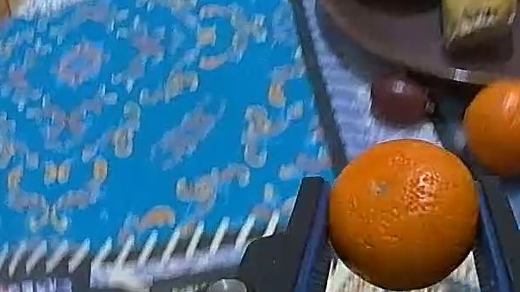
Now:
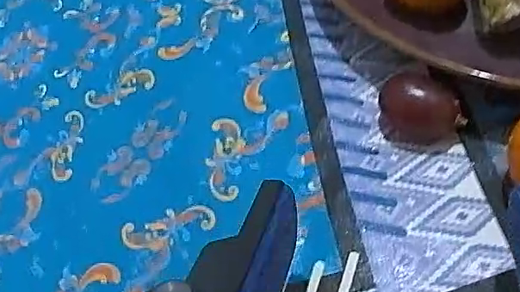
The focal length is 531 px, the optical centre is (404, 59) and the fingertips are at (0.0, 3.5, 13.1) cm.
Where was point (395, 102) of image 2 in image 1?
[382, 96]
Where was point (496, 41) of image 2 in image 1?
[458, 51]
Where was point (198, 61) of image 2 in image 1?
[232, 69]
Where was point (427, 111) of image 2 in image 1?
[405, 103]
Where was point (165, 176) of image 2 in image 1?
[209, 149]
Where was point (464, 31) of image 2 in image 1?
[433, 44]
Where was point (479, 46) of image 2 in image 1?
[444, 55]
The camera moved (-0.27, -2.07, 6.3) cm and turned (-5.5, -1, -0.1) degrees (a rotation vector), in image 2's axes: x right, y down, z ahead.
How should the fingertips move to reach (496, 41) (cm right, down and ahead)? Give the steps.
In image 1: (458, 51)
Lens distortion: small
Without the rotation = (458, 51) rotated by (5.5, 1, 0.1) degrees = (468, 0)
Parallax in y = 0 - 41 = -41 px
Pixels from centre = 0 - 59 = -59 px
Depth = (focal length * move down - pixels from centre * move ahead) / parallax = (531 * (-2.07) - (-59) * 6.3) / (-41) = (-1099.17 - (-371.7)) / (-41) = -727.47 / (-41) = 17.7 cm
Right of the camera = (x - centre x) * depth / focal length = (496 - 404) * 17.7 / 531 = 3.1 cm
Down from the camera = (y - centre y) * depth / focal length = (41 - 59) * 17.7 / 531 = -0.6 cm
From the fingertips = (right, down, depth) - fingertips = (3.1, -0.6, 17.7) - (0.0, 3.5, 13.1) = (3.1, -4.1, 4.6) cm
Between the fingers? no
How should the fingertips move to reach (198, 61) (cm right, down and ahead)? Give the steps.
In image 1: (232, 69)
Lens distortion: significant, but it mostly cancels in the depth
Without the rotation = (232, 69) rotated by (5.5, 1, 0.1) degrees = (242, 18)
Parallax in x = 242 - 198 = 44 px
Pixels from centre = 242 - 404 = -162 px
Depth = (focal length * move right - pixels from centre * move ahead) / parallax = (531 * (-0.27) - (-162) * 6.3) / 44 = (-143.37 - (-1020.6)) / 44 = 877.23 / 44 = 19.9 cm
Right of the camera: about -8.2 cm
Down from the camera: about 0.1 cm
From the fingertips = (right, down, depth) - fingertips = (-8.2, 0.1, 19.9) - (0.0, 3.5, 13.1) = (-8.2, -3.4, 6.8) cm
Between the fingers? no
